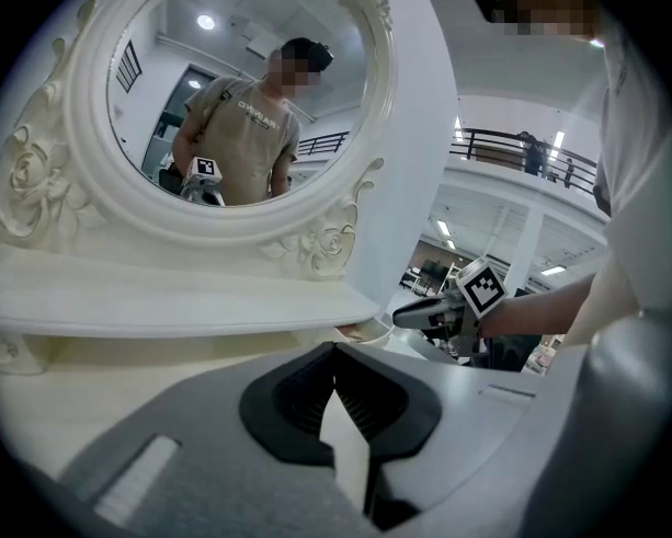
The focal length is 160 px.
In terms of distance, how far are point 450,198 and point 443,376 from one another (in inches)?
160.54

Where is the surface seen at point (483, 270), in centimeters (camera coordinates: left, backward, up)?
(-22.4, -20.2, -0.4)

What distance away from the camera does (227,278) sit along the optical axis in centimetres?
23.4

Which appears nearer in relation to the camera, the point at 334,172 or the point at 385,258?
the point at 334,172

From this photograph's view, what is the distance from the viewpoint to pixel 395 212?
0.512 m

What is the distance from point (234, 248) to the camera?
0.229 m

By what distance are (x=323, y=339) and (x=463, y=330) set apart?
0.242 meters

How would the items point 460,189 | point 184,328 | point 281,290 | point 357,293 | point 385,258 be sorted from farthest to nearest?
1. point 460,189
2. point 385,258
3. point 357,293
4. point 281,290
5. point 184,328

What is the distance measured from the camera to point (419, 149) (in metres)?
0.462

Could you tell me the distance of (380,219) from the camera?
469mm

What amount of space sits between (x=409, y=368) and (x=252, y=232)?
0.809 ft

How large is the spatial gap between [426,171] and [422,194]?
0.100 metres

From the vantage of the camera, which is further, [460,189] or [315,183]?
[460,189]

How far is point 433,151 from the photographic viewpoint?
1.817 ft

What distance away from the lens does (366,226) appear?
433 millimetres

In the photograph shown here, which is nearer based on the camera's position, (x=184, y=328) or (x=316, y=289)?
(x=184, y=328)

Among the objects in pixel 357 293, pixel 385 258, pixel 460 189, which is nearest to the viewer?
pixel 357 293

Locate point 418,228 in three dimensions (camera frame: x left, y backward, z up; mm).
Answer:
(-408, -756, 199)

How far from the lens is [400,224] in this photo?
1.912ft

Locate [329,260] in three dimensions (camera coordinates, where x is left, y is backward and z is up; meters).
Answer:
(0.015, -0.383, 0.021)

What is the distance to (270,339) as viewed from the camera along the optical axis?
275 millimetres

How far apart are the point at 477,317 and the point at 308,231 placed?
32.5cm

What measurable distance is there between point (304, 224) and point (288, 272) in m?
0.102
